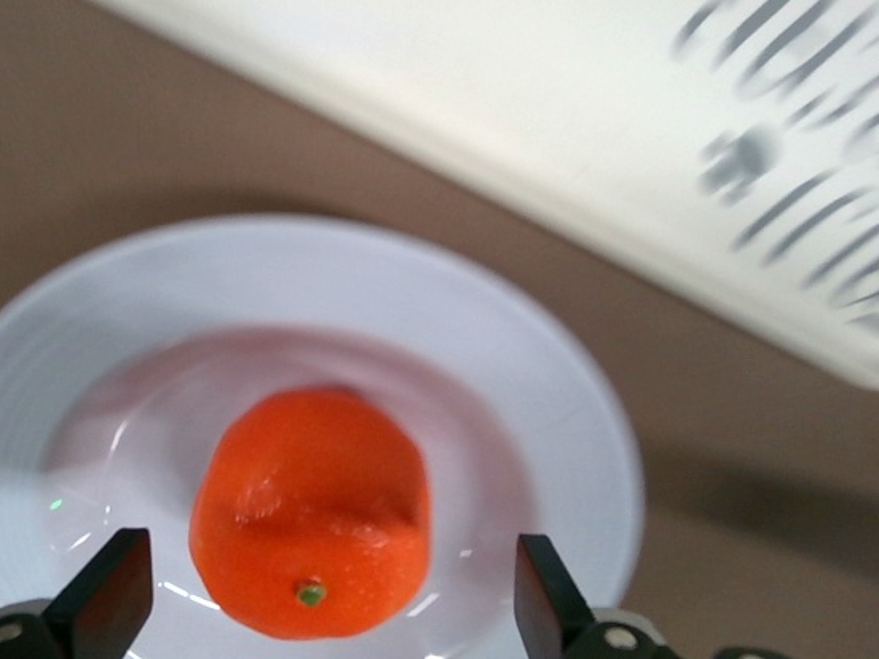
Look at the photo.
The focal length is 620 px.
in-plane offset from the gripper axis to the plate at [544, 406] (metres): right: 0.06, then up: 0.04
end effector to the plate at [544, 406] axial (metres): 0.02
